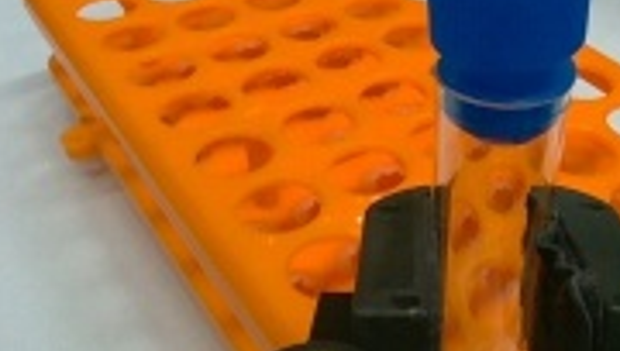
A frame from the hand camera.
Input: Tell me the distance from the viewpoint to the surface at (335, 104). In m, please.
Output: 0.195 m
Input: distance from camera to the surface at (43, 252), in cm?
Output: 23.2 cm
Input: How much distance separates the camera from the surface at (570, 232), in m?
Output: 0.085 m
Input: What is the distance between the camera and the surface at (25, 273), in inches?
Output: 8.9 in
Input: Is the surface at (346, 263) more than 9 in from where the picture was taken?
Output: no
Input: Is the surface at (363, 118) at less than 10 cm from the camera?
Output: no
